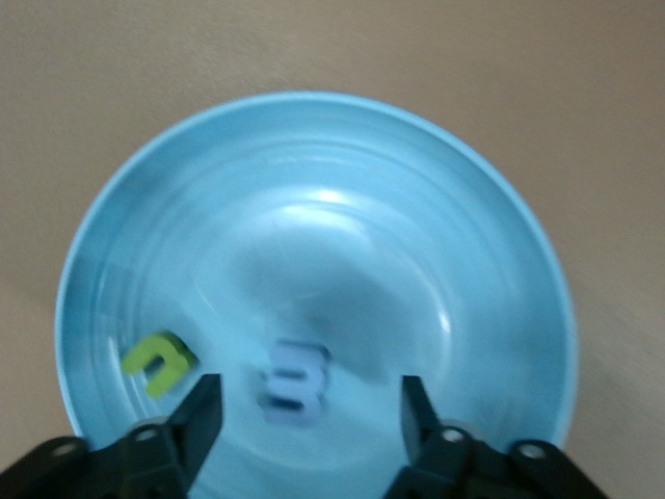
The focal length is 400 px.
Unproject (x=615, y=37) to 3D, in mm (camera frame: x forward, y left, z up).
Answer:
(153, -107, 83)

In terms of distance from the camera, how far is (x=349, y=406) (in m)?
0.174

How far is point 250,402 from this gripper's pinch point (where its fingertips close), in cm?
3.1

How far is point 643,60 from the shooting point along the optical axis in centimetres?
15.3

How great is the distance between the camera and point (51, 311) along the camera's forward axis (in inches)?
7.31

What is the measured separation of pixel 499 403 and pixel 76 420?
171 mm

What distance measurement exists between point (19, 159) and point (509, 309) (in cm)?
21.9

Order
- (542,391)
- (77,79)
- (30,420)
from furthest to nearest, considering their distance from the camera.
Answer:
(30,420)
(77,79)
(542,391)

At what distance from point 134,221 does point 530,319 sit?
0.522ft

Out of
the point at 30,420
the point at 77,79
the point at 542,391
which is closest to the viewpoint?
the point at 542,391

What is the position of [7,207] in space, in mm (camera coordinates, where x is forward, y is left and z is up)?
(181, 149, 21)

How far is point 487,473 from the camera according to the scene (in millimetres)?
103

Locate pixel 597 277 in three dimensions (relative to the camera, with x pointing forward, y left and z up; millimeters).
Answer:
(165, -108, -9)

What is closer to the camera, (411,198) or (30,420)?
(411,198)

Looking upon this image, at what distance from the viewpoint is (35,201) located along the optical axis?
0.179m

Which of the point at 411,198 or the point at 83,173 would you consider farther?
the point at 83,173

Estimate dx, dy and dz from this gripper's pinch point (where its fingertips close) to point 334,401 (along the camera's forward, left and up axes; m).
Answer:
(0.010, -0.010, -0.002)

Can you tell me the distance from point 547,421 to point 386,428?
0.063 m

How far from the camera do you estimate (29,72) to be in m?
0.172

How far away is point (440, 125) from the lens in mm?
163

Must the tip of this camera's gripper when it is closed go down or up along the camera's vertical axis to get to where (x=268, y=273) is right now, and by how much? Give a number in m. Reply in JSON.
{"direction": "up", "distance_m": 0.054}

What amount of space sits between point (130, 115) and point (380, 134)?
10.8 cm

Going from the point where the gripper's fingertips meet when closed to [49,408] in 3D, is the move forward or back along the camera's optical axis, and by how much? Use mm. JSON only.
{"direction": "forward", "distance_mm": 28}

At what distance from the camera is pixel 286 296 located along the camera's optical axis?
0.171 meters

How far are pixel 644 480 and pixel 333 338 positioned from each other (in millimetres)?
149

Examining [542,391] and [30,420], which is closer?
[542,391]

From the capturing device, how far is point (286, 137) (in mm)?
153
